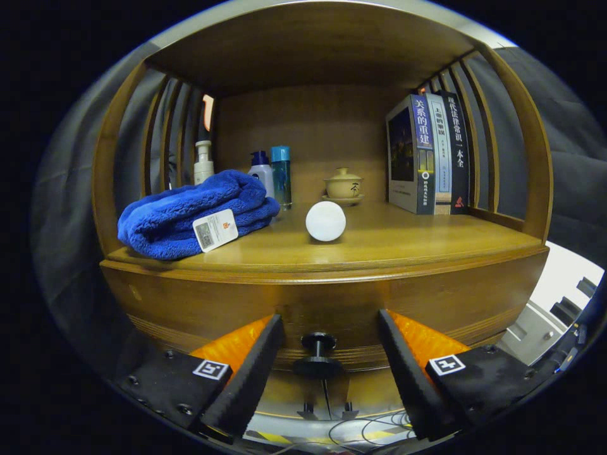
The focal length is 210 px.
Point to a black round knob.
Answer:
[317, 356]

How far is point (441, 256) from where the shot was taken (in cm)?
14.1

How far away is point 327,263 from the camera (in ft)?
0.502

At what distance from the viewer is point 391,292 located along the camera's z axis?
13.6cm

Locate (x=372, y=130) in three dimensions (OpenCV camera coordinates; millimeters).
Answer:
(169, -293, 462)

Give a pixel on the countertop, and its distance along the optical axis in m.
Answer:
(400, 242), 0.184 m

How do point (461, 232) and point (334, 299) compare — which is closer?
point (334, 299)

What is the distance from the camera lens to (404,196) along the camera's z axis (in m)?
0.371

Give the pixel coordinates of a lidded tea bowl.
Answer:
(343, 185)

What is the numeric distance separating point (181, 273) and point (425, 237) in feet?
0.800

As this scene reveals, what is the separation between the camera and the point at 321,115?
0.465 m

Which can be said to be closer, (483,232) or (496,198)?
(483,232)

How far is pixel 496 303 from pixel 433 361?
0.544 ft

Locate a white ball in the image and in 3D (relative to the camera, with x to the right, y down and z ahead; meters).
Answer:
(325, 221), at (0.021, -0.007, 0.202)

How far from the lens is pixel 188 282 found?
0.152 meters

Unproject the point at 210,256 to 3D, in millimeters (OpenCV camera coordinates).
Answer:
(-89, 30, 182)

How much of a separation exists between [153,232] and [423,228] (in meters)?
0.296

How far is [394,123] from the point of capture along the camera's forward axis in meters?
0.370

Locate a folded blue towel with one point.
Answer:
(191, 215)

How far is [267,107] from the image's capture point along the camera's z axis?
0.471 metres

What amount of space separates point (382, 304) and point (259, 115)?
22.39 inches

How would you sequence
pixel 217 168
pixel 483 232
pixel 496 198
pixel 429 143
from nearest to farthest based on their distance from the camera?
pixel 483 232 → pixel 496 198 → pixel 429 143 → pixel 217 168

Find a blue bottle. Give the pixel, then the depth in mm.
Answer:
(281, 175), 421 mm
